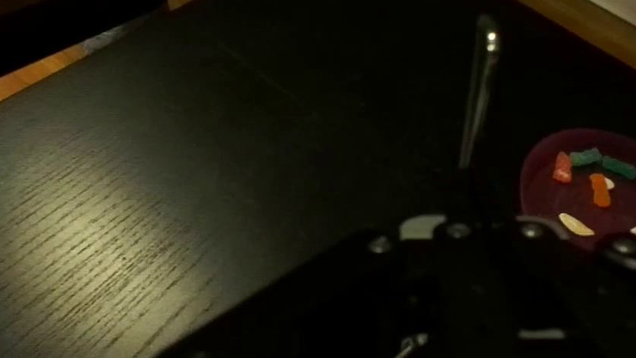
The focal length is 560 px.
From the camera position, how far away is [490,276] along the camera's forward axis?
0.104 meters

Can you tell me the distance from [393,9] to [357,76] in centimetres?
11.2

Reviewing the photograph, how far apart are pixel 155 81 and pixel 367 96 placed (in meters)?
0.166

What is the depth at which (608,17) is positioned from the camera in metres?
2.138

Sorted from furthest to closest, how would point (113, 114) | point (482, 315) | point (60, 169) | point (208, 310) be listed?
point (113, 114)
point (60, 169)
point (208, 310)
point (482, 315)

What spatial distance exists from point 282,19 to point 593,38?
1.888 m

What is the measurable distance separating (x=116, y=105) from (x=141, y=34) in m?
0.079

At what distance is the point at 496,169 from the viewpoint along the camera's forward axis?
1.443ft

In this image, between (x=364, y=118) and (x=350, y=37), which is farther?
(x=350, y=37)

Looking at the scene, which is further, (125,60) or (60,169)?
(125,60)

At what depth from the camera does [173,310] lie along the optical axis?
326 millimetres

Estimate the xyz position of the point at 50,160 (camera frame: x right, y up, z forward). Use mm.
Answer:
(-168, 12, 368)

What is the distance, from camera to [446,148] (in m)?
0.443

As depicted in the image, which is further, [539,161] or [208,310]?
[539,161]

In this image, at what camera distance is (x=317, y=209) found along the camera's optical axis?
38.4 centimetres

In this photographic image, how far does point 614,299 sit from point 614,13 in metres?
2.393

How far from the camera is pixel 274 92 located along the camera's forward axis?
443mm

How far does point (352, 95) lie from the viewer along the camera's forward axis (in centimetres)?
45.7

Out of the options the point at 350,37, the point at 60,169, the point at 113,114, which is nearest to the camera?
the point at 60,169

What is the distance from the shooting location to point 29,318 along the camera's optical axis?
31.0 centimetres

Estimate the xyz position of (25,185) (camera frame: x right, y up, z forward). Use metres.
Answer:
(-0.176, -0.003, 0.355)

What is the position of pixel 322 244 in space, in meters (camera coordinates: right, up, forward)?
(0.003, -0.042, 0.370)

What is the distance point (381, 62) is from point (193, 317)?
0.275 m
